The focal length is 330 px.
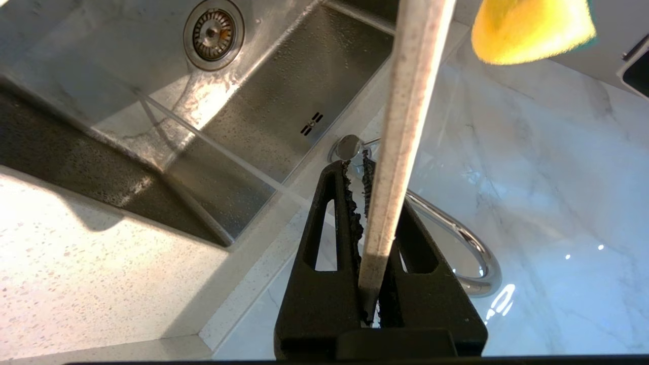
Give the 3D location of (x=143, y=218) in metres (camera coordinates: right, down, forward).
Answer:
(-0.192, 0.035, 0.338)

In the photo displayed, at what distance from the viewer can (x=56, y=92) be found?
0.379 metres

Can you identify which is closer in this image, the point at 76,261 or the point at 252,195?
the point at 76,261

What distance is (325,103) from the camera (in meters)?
0.598

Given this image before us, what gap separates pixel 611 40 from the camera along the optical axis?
2.055ft

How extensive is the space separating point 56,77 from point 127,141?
13.0 cm

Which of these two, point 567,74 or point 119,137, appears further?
point 567,74

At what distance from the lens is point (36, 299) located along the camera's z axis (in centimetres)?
28.1

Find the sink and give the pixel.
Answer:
[284, 102]

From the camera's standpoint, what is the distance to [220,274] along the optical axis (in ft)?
1.732

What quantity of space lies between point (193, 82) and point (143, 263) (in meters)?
0.309

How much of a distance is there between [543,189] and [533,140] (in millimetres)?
108

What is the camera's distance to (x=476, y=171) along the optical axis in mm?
667

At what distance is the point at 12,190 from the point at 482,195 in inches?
26.76

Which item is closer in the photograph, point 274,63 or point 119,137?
point 119,137

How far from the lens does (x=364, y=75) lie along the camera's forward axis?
0.602 m

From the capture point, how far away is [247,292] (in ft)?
2.014

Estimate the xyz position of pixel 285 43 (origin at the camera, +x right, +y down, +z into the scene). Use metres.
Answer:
(-0.082, -0.279, 0.641)
